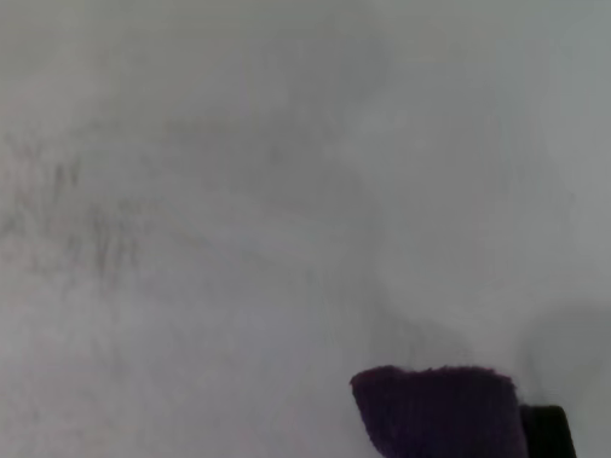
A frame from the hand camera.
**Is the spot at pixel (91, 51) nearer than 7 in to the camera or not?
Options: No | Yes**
No

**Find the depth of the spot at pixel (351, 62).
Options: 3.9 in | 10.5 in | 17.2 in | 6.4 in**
10.5 in

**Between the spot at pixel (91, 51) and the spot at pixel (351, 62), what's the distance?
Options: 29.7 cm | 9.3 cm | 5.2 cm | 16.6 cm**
9.3 cm

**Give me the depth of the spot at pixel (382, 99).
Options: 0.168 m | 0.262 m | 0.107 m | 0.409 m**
0.262 m

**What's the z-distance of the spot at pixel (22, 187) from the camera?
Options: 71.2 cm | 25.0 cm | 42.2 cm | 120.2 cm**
25.0 cm

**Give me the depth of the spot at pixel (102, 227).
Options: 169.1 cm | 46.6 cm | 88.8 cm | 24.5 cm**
24.5 cm

